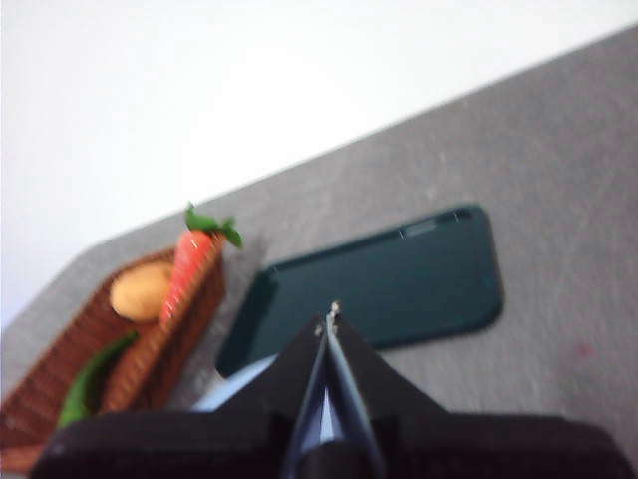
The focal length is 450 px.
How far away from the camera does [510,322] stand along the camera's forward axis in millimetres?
316

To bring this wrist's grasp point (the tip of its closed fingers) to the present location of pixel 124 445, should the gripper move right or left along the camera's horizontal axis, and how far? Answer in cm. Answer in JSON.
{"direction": "left", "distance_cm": 2.5}

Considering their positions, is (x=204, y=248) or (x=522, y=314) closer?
(x=522, y=314)

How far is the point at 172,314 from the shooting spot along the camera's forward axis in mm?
437

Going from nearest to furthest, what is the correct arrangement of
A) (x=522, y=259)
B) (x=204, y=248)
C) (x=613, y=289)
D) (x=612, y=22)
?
(x=613, y=289)
(x=522, y=259)
(x=204, y=248)
(x=612, y=22)

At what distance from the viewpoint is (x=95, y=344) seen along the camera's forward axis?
1.769 ft

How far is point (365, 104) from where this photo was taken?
72.3 centimetres

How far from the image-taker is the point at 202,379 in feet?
1.41

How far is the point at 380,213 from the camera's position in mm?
527

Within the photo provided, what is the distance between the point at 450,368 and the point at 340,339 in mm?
225

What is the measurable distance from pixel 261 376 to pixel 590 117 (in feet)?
1.67

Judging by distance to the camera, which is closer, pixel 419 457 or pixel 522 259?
pixel 419 457

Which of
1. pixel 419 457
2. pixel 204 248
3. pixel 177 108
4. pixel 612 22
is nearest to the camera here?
pixel 419 457

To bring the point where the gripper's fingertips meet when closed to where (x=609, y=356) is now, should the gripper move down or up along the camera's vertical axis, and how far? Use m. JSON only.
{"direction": "down", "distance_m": 0.040}

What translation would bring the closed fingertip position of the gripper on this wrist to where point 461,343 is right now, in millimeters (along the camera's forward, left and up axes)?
(199, -95, -46)

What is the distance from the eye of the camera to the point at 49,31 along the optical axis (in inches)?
28.90

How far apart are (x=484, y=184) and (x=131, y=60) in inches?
23.83

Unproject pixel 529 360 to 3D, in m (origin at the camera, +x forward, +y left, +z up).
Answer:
(0.286, -0.128, -0.078)

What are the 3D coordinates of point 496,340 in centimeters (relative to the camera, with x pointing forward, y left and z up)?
(30.9, -11.7, -7.0)

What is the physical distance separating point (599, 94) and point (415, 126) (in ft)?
0.84

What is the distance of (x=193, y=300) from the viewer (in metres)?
0.47

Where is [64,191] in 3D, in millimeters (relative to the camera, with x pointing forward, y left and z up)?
(921, 535, 96)

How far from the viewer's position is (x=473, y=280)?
0.36 m

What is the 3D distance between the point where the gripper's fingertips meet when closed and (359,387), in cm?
3.6

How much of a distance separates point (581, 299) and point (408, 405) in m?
0.27

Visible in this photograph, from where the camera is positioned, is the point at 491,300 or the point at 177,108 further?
the point at 177,108
